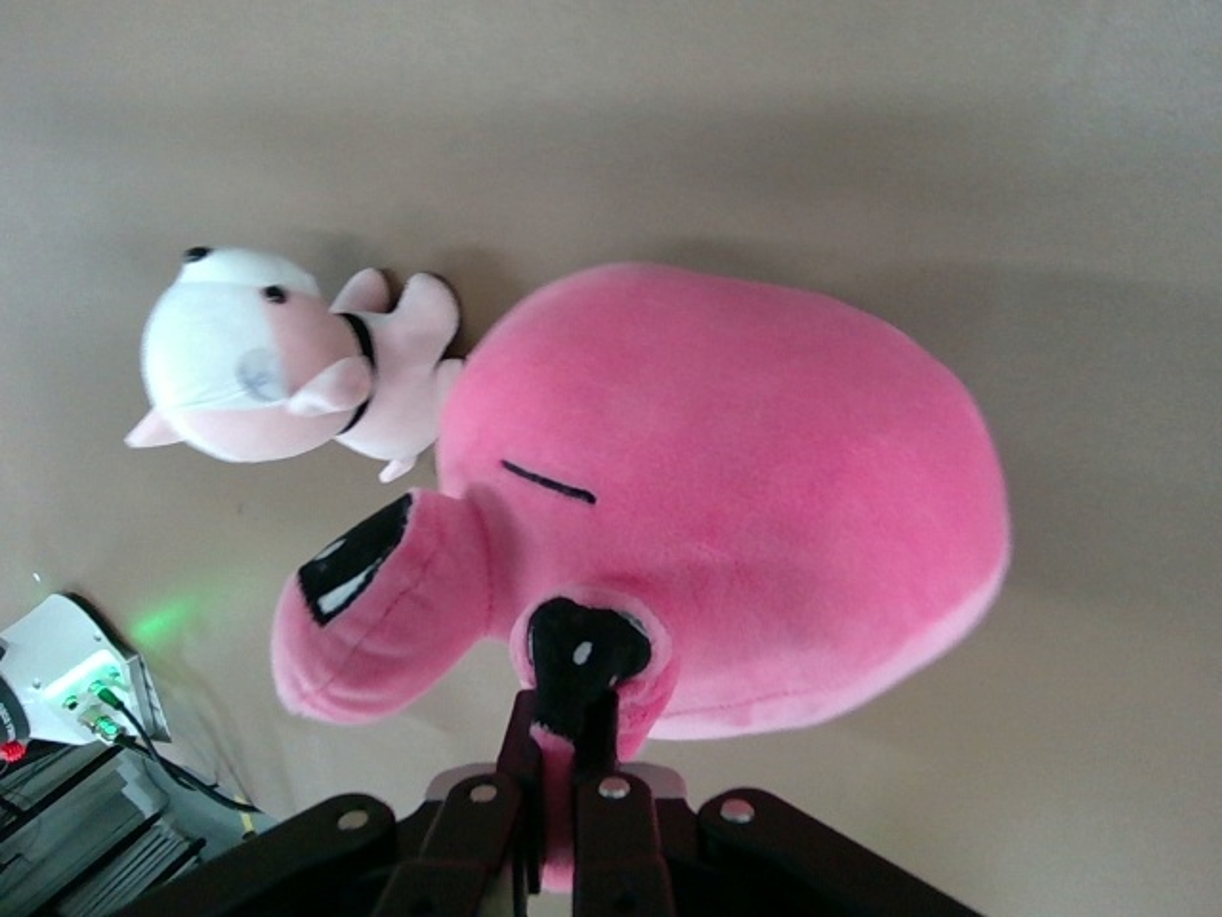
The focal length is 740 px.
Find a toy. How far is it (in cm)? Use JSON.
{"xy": [260, 373], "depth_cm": 35.7}
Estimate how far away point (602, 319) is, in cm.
22.0
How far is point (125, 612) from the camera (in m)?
0.925
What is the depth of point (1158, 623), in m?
0.355
